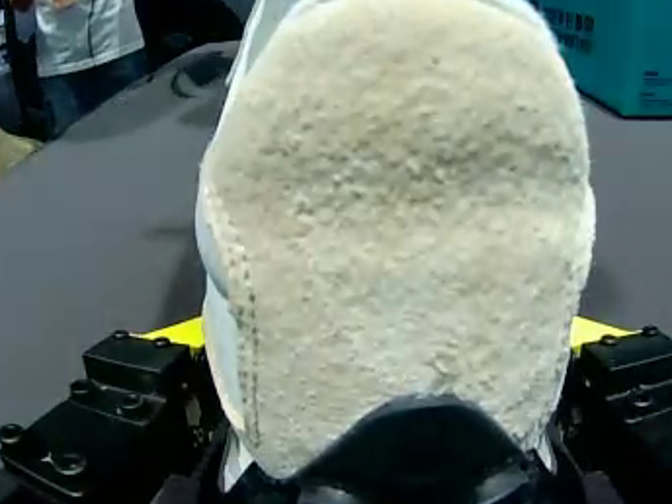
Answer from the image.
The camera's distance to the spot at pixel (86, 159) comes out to 322 millimetres.
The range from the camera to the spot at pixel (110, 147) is 341 millimetres.
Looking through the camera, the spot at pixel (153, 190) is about 267 millimetres away.
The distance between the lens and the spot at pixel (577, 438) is 76 millimetres.
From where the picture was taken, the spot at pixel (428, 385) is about 60 millimetres away.
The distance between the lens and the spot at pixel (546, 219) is 56 millimetres.
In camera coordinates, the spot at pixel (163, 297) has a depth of 180 millimetres.
